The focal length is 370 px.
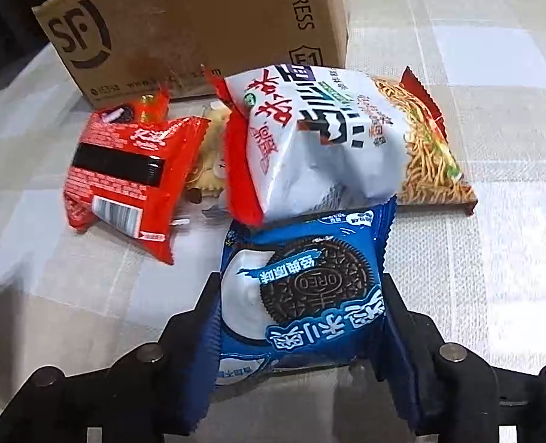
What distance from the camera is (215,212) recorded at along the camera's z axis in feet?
0.585

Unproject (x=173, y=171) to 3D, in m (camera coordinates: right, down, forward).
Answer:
(-0.047, -0.023, 0.169)

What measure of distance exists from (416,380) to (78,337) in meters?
0.158

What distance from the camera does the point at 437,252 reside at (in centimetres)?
13.7

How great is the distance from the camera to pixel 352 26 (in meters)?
0.253

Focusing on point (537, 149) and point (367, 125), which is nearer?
point (367, 125)

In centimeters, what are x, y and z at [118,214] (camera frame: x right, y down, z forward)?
(-7.6, -0.2, 16.8)

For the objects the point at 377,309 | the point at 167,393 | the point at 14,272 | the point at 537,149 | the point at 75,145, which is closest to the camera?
the point at 167,393

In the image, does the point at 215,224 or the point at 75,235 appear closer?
the point at 215,224

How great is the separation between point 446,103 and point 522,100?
0.162 feet

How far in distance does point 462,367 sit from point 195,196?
0.472ft

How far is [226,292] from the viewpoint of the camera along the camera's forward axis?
4.19 inches

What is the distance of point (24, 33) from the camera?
6.645 ft

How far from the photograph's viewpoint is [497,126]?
0.163 metres

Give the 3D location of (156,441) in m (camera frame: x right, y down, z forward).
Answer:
(-0.022, 0.040, 0.056)

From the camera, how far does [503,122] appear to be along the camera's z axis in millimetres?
163

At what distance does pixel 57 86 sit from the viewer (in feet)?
1.163

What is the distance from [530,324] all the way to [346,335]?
0.076 metres

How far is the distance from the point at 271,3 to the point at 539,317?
193 mm

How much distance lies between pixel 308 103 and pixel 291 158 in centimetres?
2.0

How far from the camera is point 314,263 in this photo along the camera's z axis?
0.105 m

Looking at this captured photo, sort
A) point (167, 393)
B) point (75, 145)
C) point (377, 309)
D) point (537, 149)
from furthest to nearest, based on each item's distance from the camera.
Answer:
point (75, 145) > point (537, 149) > point (377, 309) > point (167, 393)
